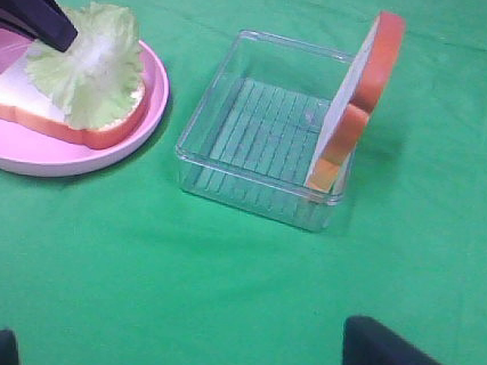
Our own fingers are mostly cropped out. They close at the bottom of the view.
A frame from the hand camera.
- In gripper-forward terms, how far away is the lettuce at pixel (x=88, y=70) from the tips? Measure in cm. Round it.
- I'd say 38 cm.
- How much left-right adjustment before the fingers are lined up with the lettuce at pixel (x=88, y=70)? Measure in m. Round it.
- Best guess: 0.06 m to the left.
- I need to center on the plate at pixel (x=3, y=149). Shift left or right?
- Going by the photo, left.
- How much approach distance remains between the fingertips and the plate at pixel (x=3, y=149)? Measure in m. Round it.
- I'd say 0.37 m.
